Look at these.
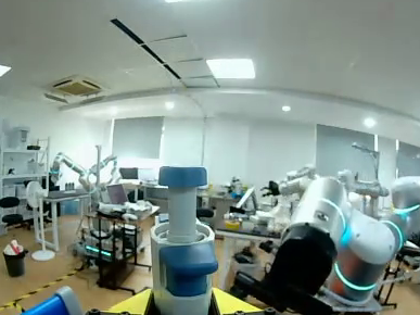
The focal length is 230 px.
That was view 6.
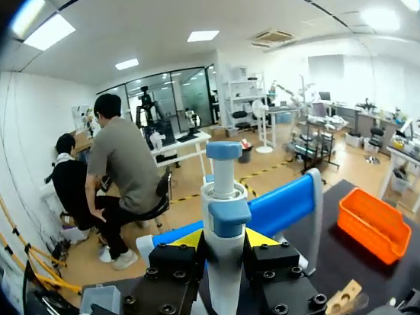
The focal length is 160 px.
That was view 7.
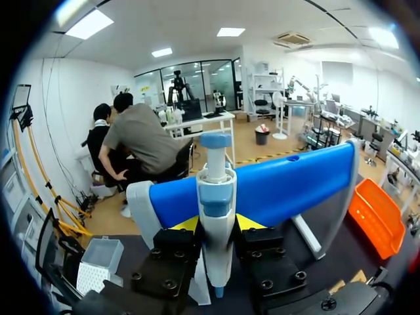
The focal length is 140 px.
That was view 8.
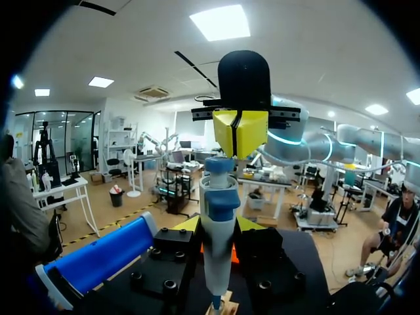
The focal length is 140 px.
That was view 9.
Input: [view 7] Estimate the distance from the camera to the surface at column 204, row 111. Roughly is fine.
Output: The surface at column 204, row 111 has a depth from the camera of 5.7 meters.
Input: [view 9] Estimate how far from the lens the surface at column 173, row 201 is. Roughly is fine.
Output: The surface at column 173, row 201 lies at roughly 2.4 meters from the camera.
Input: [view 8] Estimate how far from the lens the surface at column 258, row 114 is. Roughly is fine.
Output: The distance from the camera to the surface at column 258, row 114 is 2.9 meters.
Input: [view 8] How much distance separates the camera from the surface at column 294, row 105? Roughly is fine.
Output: The picture puts the surface at column 294, row 105 at a depth of 2.4 meters.
